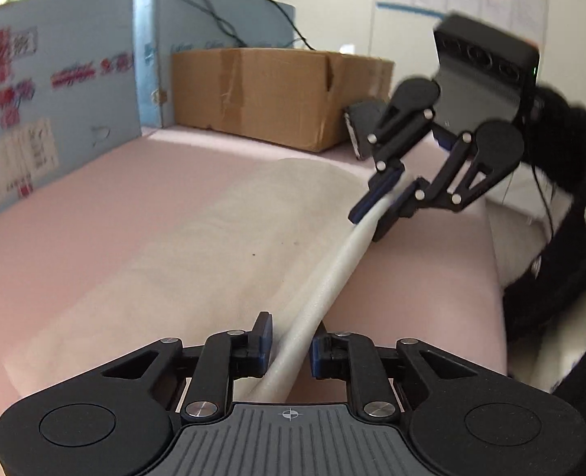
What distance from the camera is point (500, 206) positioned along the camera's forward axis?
6.291 ft

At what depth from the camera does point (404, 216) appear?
211 millimetres

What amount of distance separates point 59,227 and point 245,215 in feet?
0.656

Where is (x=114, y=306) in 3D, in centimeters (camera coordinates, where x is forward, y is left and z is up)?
(17.2, 11.8, -4.5)

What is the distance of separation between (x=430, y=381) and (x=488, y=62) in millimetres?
221

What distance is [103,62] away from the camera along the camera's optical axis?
33.7 centimetres

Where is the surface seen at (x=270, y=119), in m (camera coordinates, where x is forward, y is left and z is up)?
(0.410, 0.032, 0.169)

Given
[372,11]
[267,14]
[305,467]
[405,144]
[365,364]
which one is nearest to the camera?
[305,467]

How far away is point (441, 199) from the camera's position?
0.194 m

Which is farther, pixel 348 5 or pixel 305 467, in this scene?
pixel 348 5

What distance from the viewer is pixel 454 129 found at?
7.59 inches

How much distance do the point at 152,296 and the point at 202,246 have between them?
0.196 ft

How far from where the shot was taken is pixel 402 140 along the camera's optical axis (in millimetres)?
214

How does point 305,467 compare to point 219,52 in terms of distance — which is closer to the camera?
point 305,467

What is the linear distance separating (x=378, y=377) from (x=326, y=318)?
0.355 feet

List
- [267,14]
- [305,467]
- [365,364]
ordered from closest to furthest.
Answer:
1. [305,467]
2. [365,364]
3. [267,14]

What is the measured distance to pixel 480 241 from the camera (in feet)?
0.860

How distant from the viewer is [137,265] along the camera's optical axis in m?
0.209

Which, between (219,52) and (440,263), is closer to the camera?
(440,263)

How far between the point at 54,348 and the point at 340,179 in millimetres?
306

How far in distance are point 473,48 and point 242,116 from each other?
34.8 centimetres

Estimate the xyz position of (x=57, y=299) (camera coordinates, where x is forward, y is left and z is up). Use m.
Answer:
(0.173, 0.176, -0.044)

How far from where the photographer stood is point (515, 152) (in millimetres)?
169
